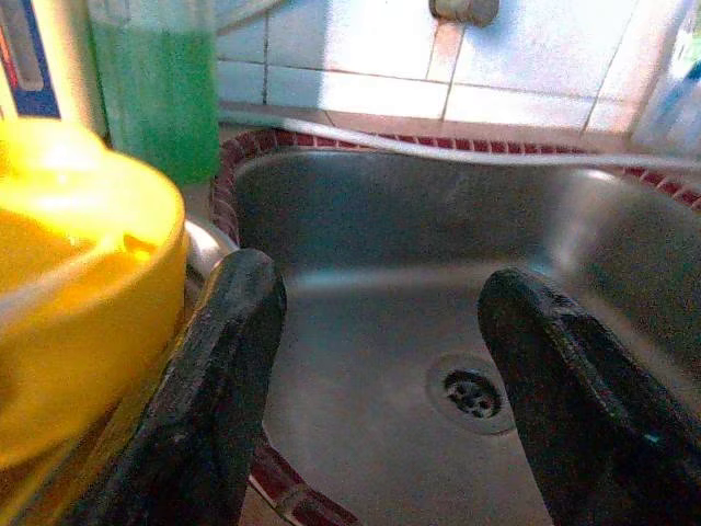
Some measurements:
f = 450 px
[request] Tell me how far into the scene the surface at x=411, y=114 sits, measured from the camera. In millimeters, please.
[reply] Around 476 millimeters.
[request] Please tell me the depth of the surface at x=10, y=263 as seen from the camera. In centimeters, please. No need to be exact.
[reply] 16 centimeters from the camera.
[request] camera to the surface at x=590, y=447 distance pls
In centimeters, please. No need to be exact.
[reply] That's 6 centimeters.
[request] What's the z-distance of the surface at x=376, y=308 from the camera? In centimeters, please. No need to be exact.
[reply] I'd say 44 centimeters.
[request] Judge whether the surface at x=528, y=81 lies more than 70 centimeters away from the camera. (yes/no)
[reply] no
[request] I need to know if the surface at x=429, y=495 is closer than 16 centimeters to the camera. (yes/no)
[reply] no
